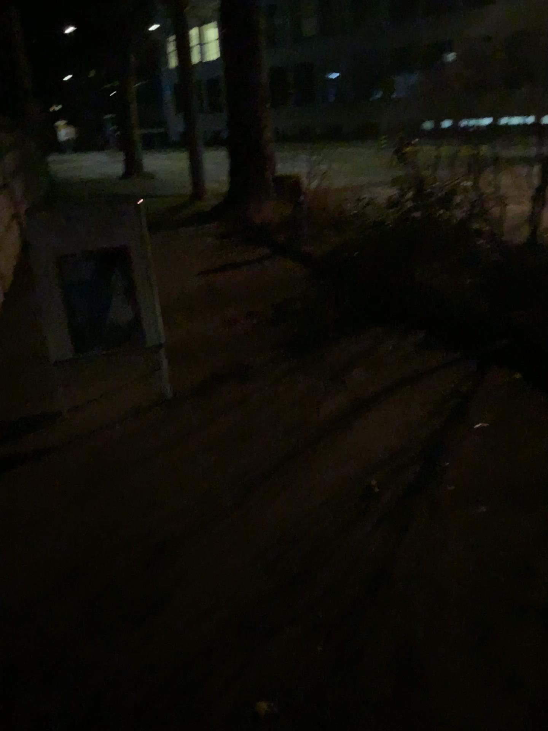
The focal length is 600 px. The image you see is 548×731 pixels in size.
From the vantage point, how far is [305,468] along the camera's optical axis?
2781mm

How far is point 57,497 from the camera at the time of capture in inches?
107

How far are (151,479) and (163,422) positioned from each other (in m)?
0.63

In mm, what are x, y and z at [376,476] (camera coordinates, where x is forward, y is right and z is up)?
(2662, 458, -526)

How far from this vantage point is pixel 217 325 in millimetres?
4996

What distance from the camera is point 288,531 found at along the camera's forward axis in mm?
2344

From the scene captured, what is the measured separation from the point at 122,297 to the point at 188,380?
0.74 m

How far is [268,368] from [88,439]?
51.8 inches

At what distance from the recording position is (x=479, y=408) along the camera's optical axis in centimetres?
324

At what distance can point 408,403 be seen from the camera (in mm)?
3373

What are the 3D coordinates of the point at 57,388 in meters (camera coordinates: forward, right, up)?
(3.95, -1.41, -0.20)

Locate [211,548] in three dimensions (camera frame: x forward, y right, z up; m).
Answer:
(2.27, -0.23, -0.72)

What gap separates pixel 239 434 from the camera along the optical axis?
10.4ft

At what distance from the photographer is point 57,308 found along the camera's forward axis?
3422mm

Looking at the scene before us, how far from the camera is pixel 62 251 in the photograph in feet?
11.2
